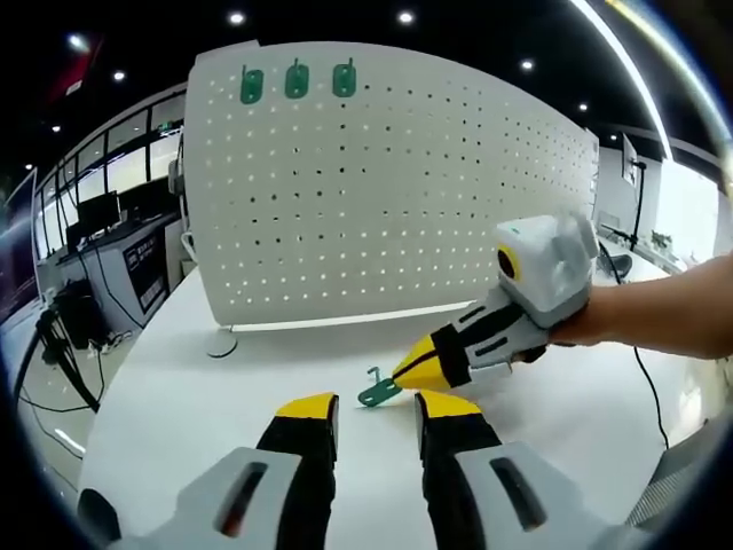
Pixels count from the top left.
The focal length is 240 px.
[INFO] the white pegboard mounting plate at 378,183 → the green hook at 378,391 length: 22.2 centimeters.
[INFO] the white pegboard mounting plate at 378,183 camera distance: 26.5 centimeters.
[INFO] the green hook at 378,391 range from camera: 21.0 centimeters.
[INFO] the spot at pixel 252,411 camera depth: 19.4 centimeters.
[INFO] estimated depth of the spot at pixel 282,260: 28.3 centimeters.
[INFO] the spot at pixel 276,155 z-depth: 22.3 centimeters.
[INFO] the spot at pixel 503,432/the spot at pixel 409,251 closer to camera: The spot at pixel 503,432.
[INFO] 3D distance between the spot at pixel 409,251 and the spot at pixel 282,260: 16.3 centimeters.
